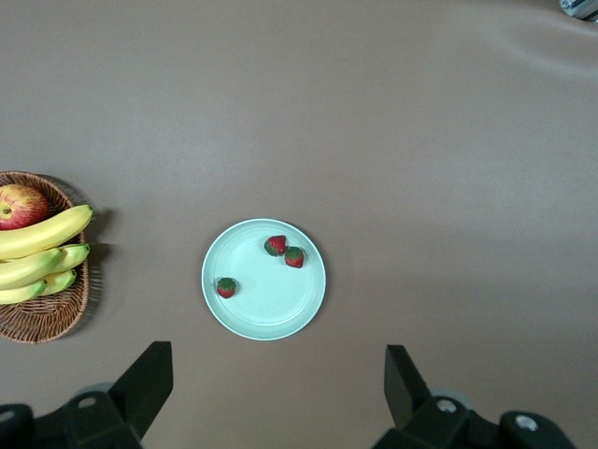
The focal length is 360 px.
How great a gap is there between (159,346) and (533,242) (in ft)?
2.05

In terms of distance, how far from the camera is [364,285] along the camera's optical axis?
601 millimetres

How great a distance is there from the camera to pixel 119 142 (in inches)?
23.03

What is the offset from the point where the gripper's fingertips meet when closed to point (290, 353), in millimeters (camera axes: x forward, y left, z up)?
(451, 10, -149)

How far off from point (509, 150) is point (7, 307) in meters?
0.87

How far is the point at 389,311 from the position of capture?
604mm

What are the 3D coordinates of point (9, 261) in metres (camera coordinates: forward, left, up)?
(0.525, 0.427, -0.048)

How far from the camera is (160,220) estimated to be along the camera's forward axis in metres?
0.60

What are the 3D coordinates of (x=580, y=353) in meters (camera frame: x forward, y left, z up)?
(0.605, -0.470, -0.210)

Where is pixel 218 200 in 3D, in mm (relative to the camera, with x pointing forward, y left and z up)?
(592, 137, 45)

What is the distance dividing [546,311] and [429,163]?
0.32m

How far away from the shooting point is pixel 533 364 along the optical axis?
1.996 feet

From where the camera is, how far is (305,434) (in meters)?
0.63

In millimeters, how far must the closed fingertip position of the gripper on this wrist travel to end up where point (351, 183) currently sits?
450

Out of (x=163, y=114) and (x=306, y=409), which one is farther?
(x=306, y=409)

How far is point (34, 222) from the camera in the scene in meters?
0.54

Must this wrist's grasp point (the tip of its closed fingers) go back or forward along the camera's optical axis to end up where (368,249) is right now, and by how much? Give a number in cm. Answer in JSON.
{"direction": "forward", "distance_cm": 43.1}

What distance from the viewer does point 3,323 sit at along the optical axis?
59.9cm

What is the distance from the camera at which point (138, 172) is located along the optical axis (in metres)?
0.59

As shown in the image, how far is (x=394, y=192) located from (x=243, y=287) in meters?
0.29

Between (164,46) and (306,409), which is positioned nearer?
(164,46)

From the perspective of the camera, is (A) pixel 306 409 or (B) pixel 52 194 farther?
(A) pixel 306 409

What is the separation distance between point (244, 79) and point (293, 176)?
17.2 cm

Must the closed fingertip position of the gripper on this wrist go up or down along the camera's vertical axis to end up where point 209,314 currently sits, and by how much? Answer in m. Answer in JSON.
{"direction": "down", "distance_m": 0.083}

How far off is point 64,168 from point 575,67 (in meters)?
0.83
